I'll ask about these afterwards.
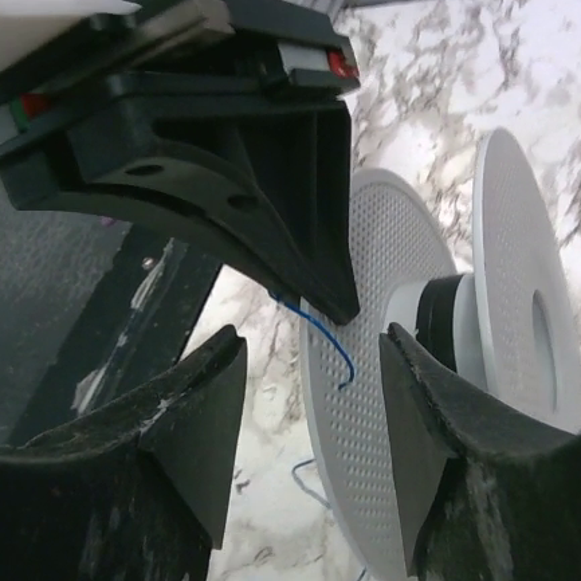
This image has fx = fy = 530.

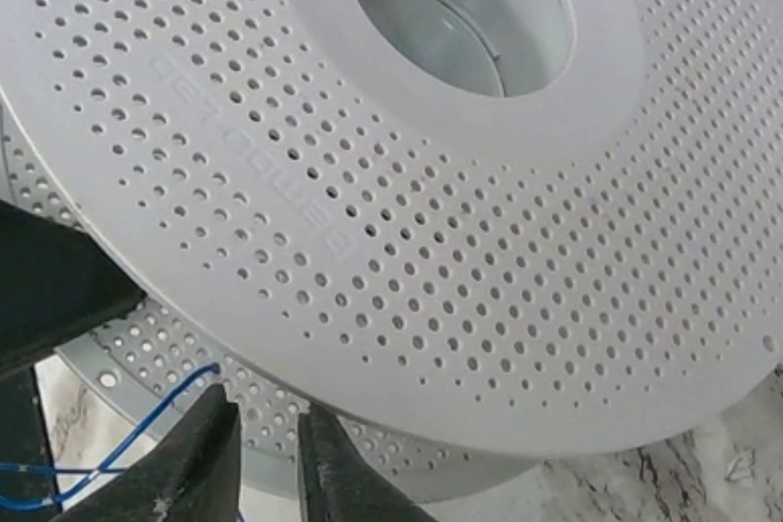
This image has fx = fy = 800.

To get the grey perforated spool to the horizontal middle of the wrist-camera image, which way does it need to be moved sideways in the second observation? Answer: left
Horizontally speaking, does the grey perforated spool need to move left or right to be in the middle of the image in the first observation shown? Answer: left
